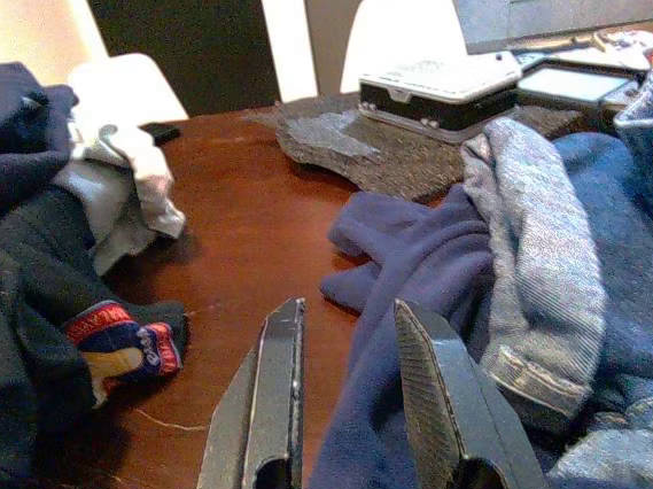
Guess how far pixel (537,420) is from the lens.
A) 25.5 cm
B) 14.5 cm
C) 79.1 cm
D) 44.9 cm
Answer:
B) 14.5 cm
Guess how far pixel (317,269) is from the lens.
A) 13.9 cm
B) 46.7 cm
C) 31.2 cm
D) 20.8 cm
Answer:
C) 31.2 cm
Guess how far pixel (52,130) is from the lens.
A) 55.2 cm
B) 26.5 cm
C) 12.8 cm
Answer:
B) 26.5 cm
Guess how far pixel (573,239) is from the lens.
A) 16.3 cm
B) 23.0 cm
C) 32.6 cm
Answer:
A) 16.3 cm
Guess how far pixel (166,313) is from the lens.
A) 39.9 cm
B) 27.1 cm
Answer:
B) 27.1 cm
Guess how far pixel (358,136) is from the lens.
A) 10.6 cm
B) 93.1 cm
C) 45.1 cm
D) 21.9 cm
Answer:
C) 45.1 cm
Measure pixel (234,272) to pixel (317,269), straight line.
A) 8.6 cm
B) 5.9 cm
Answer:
B) 5.9 cm
